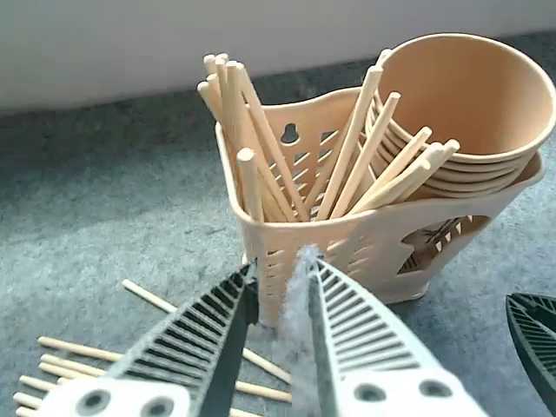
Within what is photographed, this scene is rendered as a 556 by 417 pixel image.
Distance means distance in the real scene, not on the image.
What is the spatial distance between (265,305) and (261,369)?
0.05m

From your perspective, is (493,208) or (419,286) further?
(419,286)

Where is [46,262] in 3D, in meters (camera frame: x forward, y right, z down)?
(0.324, -0.191, 0.045)

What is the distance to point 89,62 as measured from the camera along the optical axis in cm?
39.1

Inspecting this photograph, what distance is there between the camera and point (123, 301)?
30.6cm

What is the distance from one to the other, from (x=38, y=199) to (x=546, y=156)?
1.570 feet

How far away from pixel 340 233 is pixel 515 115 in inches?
3.79

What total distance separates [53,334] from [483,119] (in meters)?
0.32

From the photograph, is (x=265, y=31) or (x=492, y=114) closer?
(x=492, y=114)

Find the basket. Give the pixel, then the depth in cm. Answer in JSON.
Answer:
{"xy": [373, 244], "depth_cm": 19.9}

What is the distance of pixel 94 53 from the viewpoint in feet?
1.26

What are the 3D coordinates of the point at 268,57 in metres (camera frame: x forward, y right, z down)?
(0.437, -0.011, -0.168)

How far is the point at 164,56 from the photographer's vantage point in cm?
40.6

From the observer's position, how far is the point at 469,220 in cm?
21.2

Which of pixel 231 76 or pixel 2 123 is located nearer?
pixel 231 76

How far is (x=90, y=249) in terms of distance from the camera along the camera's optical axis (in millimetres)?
330

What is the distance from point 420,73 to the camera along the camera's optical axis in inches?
7.60

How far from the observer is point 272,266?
200 millimetres
